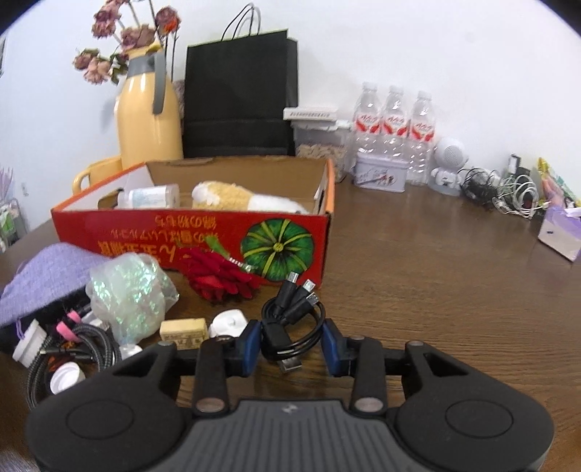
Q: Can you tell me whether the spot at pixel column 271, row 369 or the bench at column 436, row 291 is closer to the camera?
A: the spot at pixel column 271, row 369
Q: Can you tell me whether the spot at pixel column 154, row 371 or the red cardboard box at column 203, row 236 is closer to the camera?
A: the spot at pixel column 154, row 371
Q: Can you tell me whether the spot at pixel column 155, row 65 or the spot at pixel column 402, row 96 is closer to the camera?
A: the spot at pixel column 155, row 65
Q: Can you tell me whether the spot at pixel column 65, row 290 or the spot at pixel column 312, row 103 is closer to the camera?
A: the spot at pixel column 65, row 290
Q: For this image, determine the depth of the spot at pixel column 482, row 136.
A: 19.3 in
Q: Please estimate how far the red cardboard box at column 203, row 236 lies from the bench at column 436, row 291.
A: 8.6 in
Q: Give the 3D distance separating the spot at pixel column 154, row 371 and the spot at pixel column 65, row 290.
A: 7.0 in
